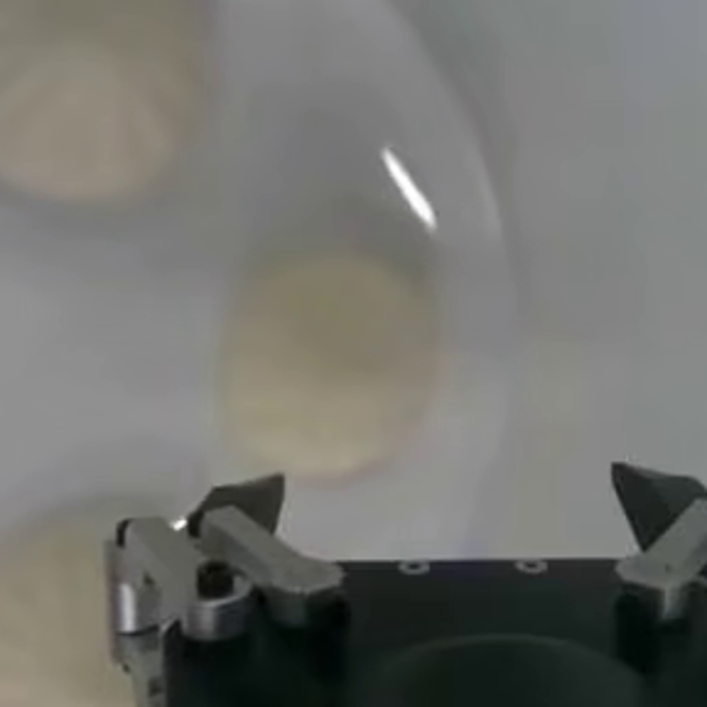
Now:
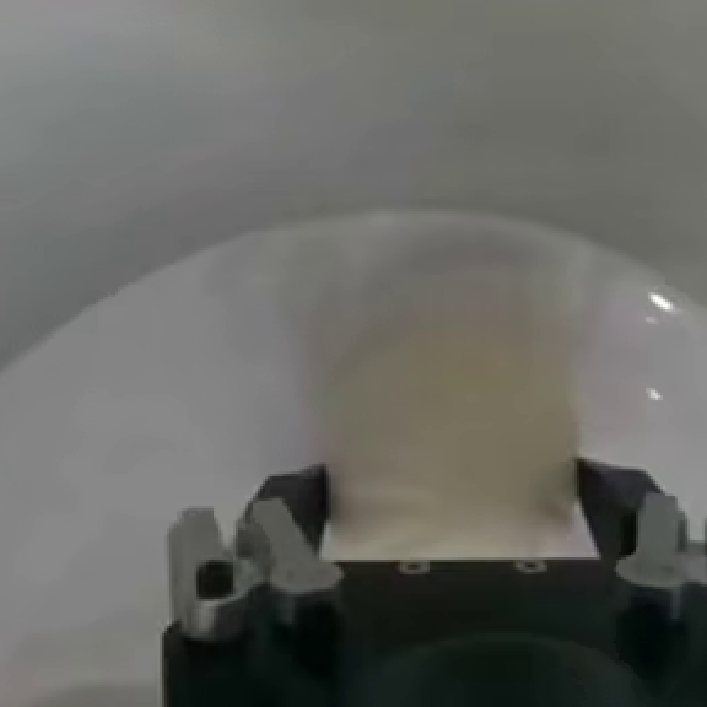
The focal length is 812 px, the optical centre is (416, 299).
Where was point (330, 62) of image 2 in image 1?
out of view
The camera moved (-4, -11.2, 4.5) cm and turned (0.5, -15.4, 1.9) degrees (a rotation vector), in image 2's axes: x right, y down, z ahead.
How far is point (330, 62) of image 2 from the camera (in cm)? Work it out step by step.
In image 1: out of view, so can't triangulate
Depth ~ 23.1 cm
